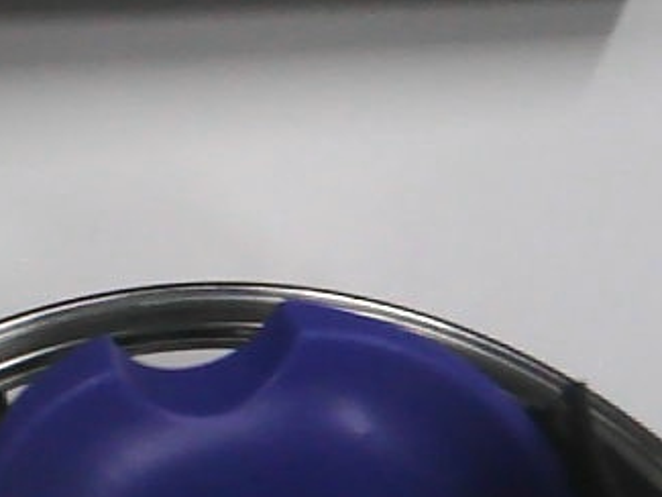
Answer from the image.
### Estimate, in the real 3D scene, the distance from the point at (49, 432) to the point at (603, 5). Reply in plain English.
Going straight from the point at (49, 432) to the point at (603, 5) covers 43.7 centimeters.

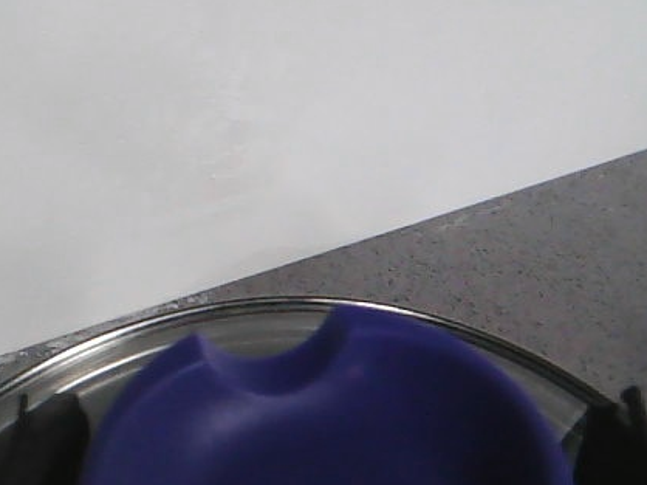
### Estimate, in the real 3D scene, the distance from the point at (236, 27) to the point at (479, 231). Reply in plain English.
Going straight from the point at (236, 27) to the point at (479, 231) covers 21.4 centimeters.

